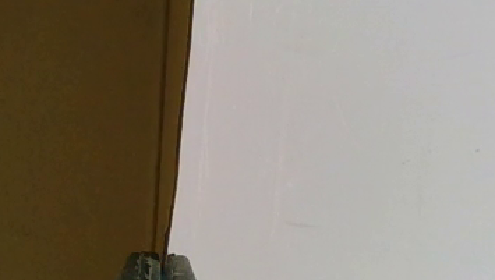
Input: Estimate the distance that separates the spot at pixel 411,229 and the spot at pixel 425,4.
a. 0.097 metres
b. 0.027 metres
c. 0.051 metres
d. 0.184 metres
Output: d
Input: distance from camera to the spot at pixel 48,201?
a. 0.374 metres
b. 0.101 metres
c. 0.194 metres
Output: c
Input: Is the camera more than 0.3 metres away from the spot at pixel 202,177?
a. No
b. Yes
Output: b
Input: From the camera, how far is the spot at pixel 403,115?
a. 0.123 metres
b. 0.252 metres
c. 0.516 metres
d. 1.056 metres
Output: c
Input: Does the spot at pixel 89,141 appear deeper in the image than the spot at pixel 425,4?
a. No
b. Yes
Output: a
